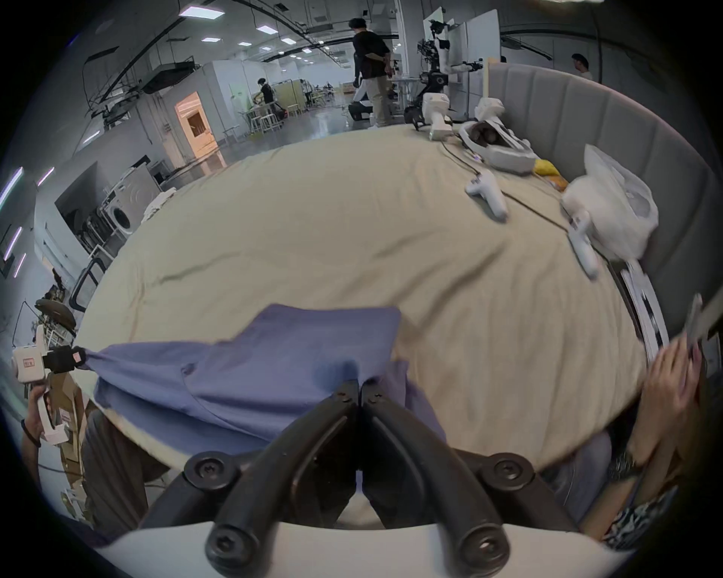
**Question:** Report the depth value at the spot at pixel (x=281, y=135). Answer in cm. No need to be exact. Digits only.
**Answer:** 353

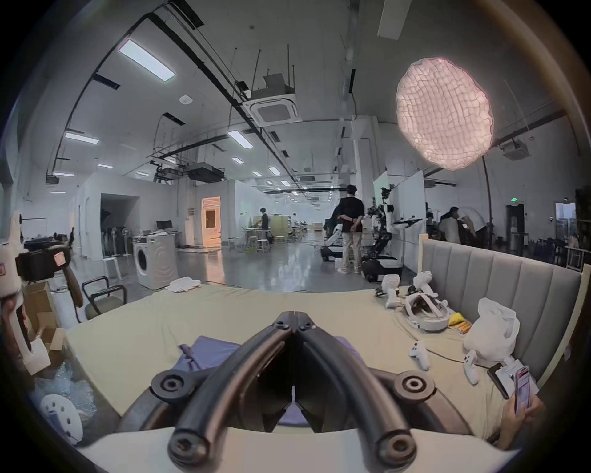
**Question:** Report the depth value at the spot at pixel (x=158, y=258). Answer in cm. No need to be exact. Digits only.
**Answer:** 215

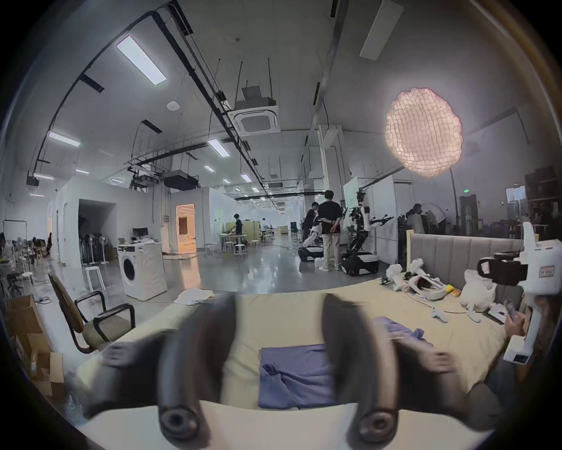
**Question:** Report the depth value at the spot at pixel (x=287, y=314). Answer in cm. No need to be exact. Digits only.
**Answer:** 86

